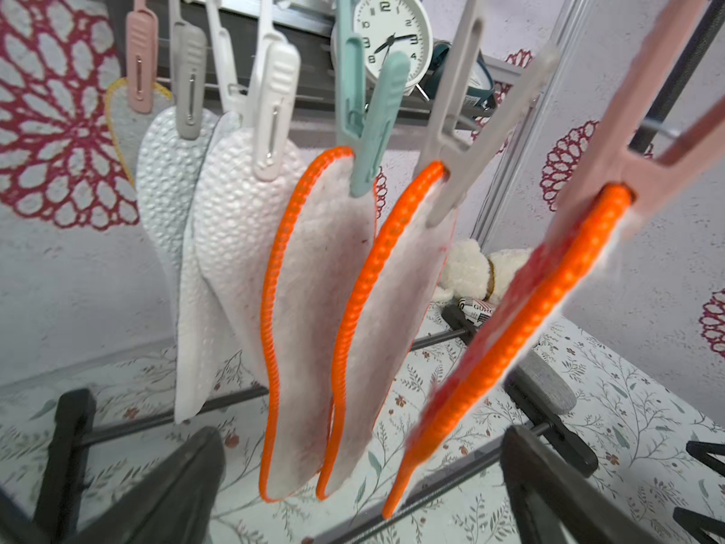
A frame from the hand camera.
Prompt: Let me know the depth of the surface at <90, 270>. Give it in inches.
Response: The distance between the lens and the surface at <90, 270> is 15.6 in.

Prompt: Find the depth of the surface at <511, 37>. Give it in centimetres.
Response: From the lens, the surface at <511, 37> is about 59.7 cm away.

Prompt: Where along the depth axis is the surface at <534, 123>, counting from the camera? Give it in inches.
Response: The estimated depth of the surface at <534, 123> from the camera is 28.7 in.

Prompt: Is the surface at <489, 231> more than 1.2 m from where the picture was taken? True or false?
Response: false

